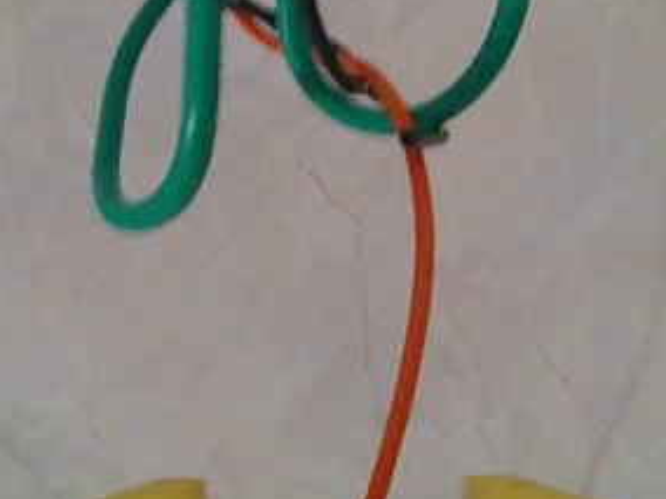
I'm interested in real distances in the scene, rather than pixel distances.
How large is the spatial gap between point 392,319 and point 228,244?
5.9 centimetres

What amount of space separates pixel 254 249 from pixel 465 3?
10.7 centimetres

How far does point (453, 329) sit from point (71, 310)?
117 millimetres

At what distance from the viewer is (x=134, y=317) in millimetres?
267

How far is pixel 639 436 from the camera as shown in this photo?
0.668 feet

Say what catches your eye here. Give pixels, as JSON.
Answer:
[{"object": "orange strand", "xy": [418, 294]}]

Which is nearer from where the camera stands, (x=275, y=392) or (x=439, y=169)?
(x=275, y=392)

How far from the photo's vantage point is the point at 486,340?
0.748ft

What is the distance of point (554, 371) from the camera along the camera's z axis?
21.8cm

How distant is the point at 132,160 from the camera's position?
12.03 inches

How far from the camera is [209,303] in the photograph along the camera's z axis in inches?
10.27

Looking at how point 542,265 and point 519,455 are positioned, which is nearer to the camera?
point 519,455

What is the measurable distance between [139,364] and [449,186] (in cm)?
9.9

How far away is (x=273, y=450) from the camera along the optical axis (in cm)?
23.0

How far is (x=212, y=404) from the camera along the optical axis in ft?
0.796

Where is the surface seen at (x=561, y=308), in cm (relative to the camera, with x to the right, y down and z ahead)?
(5.5, 1.4, 22.6)

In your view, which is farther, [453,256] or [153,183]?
[153,183]

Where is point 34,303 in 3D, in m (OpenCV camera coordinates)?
(-0.092, 0.016, 0.283)
